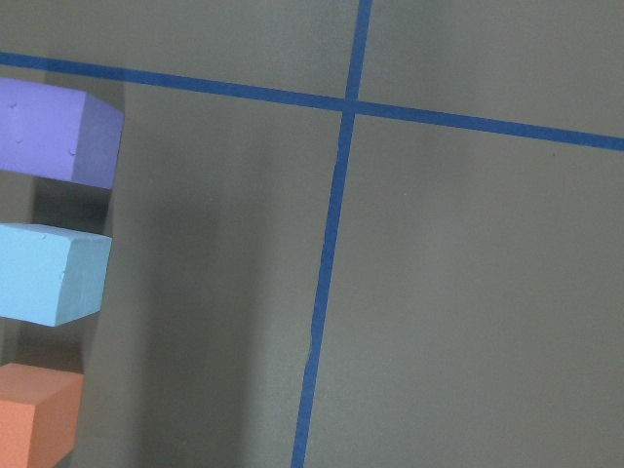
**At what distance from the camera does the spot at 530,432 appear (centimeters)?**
About 35.6 cm from the camera.

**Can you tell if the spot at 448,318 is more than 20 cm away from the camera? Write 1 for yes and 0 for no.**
1

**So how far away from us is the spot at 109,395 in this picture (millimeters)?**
Around 356 mm.

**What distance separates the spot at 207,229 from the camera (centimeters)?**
It's 35.5 cm away.

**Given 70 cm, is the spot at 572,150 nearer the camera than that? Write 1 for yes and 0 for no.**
1

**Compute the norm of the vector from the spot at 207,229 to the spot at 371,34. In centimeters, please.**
My estimate is 20.1 cm.

